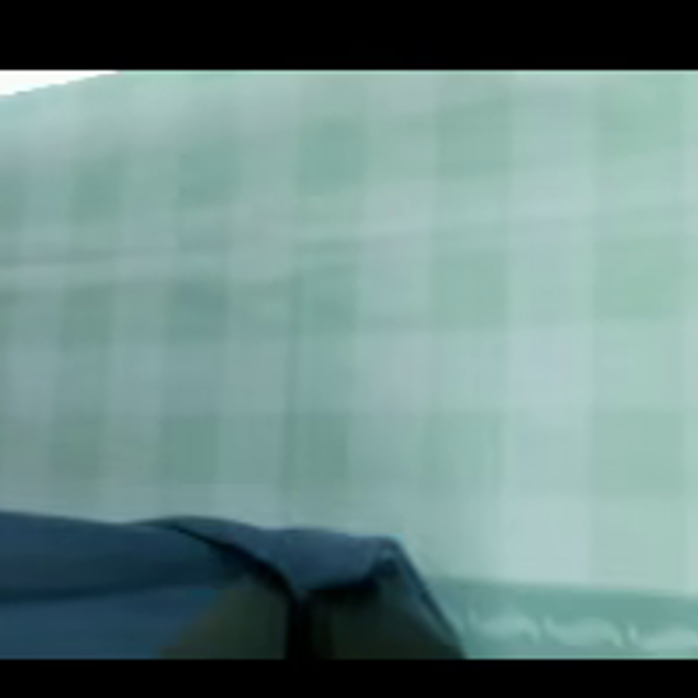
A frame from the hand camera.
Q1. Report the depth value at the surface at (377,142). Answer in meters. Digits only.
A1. 0.458

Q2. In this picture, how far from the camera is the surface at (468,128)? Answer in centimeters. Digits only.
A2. 44.1

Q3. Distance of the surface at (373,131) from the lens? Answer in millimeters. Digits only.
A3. 459

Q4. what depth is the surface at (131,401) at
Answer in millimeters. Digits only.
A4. 478

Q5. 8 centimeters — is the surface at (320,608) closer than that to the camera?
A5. No

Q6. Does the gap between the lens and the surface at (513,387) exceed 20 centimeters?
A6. Yes

